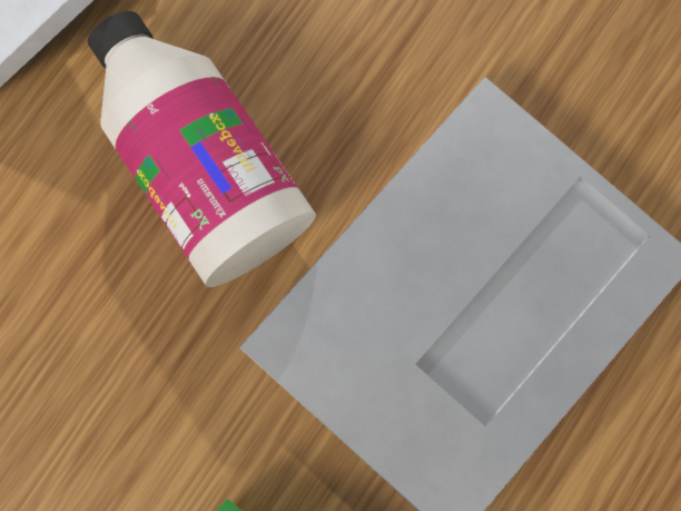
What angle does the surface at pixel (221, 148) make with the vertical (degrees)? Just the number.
68

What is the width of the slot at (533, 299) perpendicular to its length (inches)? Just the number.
1.9

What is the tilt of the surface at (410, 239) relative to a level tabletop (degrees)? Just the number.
0

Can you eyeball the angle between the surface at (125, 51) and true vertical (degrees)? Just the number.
54

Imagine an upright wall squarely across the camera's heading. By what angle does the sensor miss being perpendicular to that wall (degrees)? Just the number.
8

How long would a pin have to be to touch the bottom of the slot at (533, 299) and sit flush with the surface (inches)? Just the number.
0.3

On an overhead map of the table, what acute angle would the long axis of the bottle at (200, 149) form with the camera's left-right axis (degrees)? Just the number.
56

